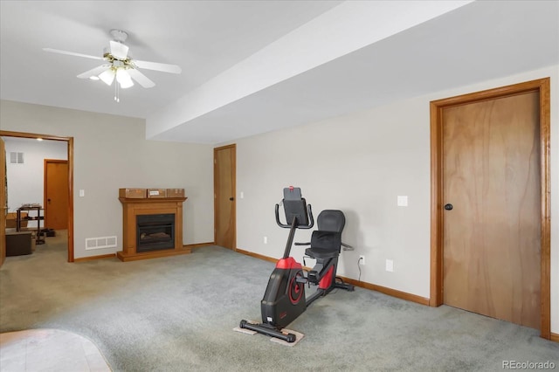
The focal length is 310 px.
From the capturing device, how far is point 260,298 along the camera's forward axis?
11.3 feet

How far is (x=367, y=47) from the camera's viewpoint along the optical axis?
6.78 ft

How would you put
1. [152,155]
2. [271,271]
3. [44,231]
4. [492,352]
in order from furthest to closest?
[44,231] → [152,155] → [271,271] → [492,352]

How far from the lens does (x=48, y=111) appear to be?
4965 millimetres

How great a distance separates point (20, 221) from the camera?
290 inches

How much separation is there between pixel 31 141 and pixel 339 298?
30.1 feet

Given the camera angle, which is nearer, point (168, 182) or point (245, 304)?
point (245, 304)

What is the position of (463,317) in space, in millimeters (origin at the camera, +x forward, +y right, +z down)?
(2916, 1718, 1228)

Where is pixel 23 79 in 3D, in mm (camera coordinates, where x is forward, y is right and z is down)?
(3701, -3040, -1259)

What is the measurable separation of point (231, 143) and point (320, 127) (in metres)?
2.38

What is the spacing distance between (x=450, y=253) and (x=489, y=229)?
17.7 inches

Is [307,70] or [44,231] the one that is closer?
[307,70]

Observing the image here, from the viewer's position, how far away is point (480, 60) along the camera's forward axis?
2.35 metres

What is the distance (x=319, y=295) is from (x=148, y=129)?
14.1 ft

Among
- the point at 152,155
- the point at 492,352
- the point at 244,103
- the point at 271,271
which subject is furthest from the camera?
the point at 152,155

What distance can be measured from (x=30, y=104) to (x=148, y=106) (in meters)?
1.76

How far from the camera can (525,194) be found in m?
2.73

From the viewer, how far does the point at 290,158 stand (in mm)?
4816

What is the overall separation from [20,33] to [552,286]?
4.76 meters

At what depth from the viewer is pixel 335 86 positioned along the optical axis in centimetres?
289

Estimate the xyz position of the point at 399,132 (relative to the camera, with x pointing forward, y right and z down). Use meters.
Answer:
(3.46, 1.33, -0.60)

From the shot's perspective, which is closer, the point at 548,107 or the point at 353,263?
the point at 548,107

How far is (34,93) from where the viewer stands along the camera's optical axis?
4.28m
